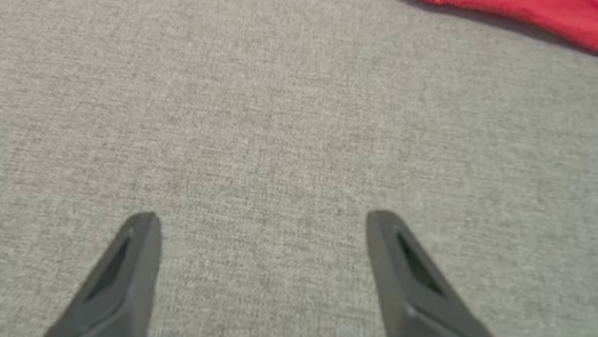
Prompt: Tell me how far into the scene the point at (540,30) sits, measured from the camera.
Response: 9.2in

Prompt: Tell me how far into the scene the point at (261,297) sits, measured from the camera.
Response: 5.5in

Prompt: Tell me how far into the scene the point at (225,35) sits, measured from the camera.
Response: 8.2in

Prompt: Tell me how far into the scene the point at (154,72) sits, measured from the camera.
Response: 7.5in

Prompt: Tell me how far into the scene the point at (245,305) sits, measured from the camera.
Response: 5.4in

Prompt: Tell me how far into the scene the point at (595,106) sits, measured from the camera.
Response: 7.9in

